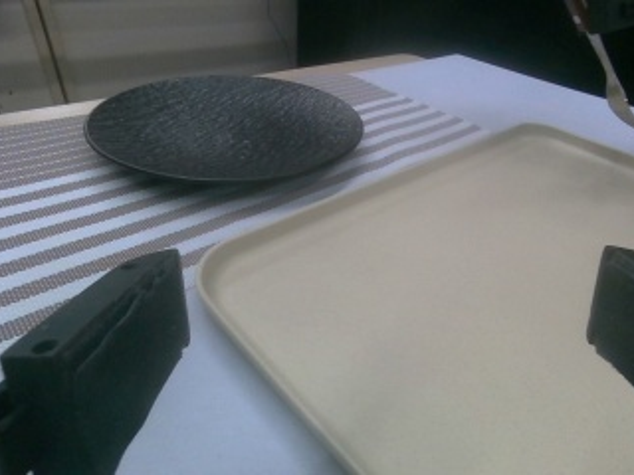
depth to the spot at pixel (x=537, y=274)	9.6 in
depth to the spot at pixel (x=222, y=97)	16.0 in
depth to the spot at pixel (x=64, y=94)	53.7 in
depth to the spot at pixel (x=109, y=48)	54.6 in
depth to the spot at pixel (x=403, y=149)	14.6 in
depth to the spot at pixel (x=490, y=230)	10.9 in
